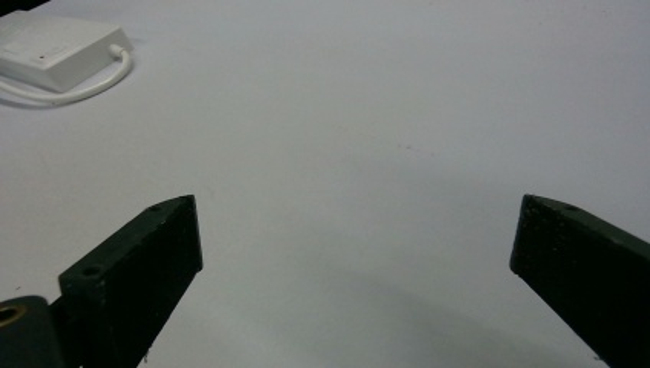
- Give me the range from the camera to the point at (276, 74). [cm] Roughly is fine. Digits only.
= 27
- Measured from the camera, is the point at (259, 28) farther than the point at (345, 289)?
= yes
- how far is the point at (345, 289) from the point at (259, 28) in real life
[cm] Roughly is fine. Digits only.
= 29
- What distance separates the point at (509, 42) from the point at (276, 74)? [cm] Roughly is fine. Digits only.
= 18
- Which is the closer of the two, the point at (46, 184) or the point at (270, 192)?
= point at (270, 192)
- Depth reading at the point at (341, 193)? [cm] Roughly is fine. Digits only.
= 18
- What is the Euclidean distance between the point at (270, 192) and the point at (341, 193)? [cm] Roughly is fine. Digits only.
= 4
